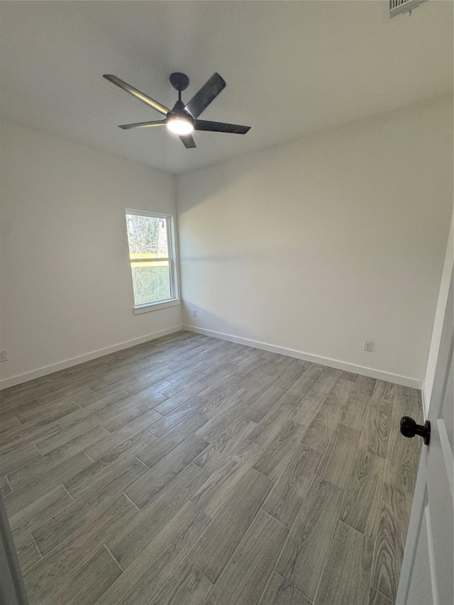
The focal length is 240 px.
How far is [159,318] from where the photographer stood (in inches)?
160

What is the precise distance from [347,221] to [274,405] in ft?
6.79

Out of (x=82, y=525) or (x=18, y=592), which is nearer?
(x=18, y=592)

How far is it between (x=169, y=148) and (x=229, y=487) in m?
3.49

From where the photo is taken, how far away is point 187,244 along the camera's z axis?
13.4 feet

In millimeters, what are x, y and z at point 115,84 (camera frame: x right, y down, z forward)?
(-678, -1335, 1437)

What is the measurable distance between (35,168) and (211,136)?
1.96 m

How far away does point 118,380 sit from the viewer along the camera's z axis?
268cm

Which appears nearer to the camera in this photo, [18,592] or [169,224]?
[18,592]

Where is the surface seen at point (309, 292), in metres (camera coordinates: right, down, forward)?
(1.04, -0.12, 2.95)

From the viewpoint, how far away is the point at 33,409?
2.19 m

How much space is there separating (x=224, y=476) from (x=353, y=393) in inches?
61.5

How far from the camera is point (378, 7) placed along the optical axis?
4.27ft

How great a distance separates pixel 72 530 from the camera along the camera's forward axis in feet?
3.98

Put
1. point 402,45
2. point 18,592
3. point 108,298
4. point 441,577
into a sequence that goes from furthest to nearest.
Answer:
1. point 108,298
2. point 402,45
3. point 18,592
4. point 441,577

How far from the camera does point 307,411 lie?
82.5 inches

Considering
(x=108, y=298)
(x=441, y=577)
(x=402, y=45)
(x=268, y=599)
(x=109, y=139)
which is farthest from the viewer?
(x=108, y=298)

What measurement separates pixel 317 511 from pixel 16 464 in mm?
1962

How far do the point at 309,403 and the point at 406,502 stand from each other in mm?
935

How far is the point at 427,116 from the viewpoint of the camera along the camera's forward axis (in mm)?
2092

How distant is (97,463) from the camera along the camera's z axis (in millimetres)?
1603

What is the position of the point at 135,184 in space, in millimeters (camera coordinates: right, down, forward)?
(-1352, -1744, 3461)

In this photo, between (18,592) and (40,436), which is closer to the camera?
(18,592)
